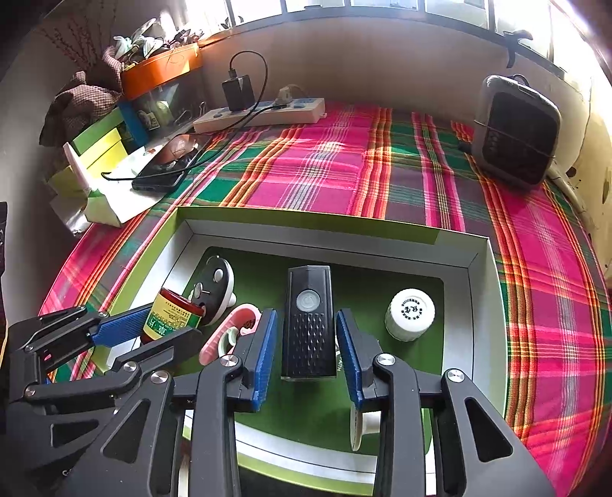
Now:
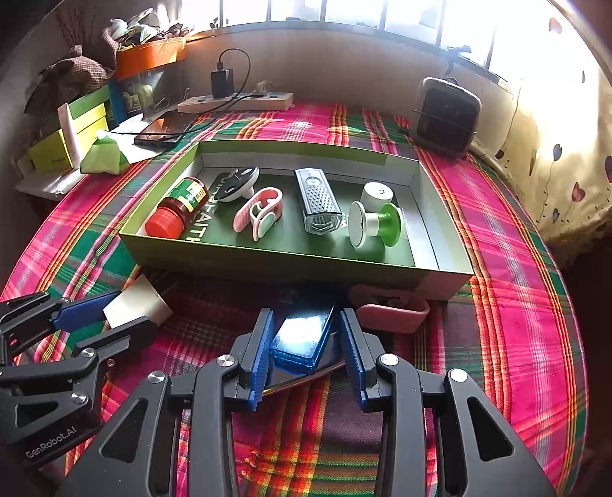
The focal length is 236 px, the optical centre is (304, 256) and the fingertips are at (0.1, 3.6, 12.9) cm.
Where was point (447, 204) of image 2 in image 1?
[514, 292]
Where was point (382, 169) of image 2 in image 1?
[430, 248]
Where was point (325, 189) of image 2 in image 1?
[323, 317]
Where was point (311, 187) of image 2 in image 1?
[301, 316]
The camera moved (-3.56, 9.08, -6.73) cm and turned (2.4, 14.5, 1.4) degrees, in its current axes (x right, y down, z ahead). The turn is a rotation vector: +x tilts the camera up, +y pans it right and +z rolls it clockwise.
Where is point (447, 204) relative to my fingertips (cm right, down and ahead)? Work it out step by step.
Same point in image 1: (514, 292)
Lens distortion: too large to triangulate
Estimated depth ~ 22.9 cm
Right of the camera ~ 16.3 cm
Down from the camera ~ -6.0 cm
From the fingertips = (right, down, depth) - fingertips = (16.3, -6.0, 22.9) - (0.1, 3.6, 12.9) = (16.2, -9.6, 10.0) cm
Between the fingers? no
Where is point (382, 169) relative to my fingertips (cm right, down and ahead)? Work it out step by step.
Same point in image 1: (430, 248)
Lens distortion: too large to triangulate
Estimated depth ~ 22.5 cm
Right of the camera ~ 8.1 cm
Down from the camera ~ -9.1 cm
From the fingertips = (right, down, depth) - fingertips = (8.1, -9.1, 22.5) - (0.1, 3.6, 12.9) = (8.0, -12.7, 9.6) cm
Between the fingers? no
